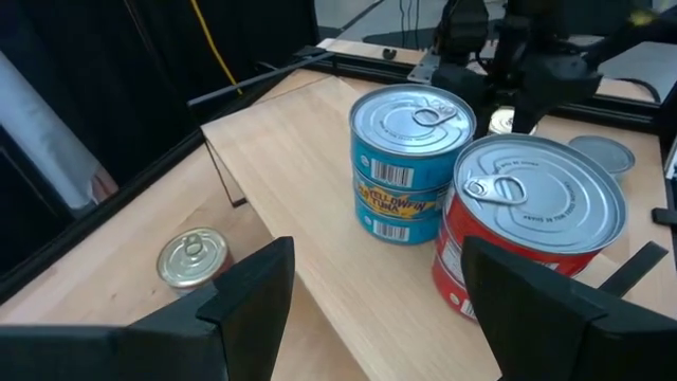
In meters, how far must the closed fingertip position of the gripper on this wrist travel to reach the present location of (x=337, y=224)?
0.195

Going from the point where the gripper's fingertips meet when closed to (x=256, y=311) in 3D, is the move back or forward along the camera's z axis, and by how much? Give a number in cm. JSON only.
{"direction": "back", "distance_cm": 3.5}

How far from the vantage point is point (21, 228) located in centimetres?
122.2

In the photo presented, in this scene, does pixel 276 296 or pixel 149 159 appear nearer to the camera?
pixel 276 296

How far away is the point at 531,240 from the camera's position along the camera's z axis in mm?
167

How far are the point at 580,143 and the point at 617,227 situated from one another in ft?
1.446

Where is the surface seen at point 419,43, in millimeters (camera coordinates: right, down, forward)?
(681, -1312, 2972)

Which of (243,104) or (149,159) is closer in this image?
(243,104)

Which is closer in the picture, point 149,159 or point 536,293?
point 536,293

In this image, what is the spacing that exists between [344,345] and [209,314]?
194 mm

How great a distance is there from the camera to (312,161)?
367 millimetres

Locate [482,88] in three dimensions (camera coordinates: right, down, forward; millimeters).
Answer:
(163, -123, 394)

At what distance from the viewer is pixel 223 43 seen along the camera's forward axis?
1785 millimetres

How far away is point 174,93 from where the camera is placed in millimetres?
1803

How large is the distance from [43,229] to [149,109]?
26.70 inches

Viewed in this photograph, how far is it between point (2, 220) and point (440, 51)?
4.827 ft

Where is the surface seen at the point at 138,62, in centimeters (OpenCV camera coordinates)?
(-94.0, -60.8, 156.8)

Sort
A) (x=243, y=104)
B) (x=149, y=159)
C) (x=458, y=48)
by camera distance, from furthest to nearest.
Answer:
(x=149, y=159)
(x=243, y=104)
(x=458, y=48)

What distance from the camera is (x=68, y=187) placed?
1.261m

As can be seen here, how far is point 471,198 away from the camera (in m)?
0.187

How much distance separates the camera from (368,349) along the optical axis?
22.8 centimetres

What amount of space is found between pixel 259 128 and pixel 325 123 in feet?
0.263

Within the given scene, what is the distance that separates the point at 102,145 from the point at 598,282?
158.3cm

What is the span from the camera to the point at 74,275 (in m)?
0.460

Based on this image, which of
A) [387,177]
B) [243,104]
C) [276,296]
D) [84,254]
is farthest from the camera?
[243,104]

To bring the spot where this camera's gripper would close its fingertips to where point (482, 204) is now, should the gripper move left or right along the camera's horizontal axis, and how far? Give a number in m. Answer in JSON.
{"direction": "right", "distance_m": 0.066}

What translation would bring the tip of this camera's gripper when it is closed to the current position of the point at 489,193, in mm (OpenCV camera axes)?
(72, -20, 79)
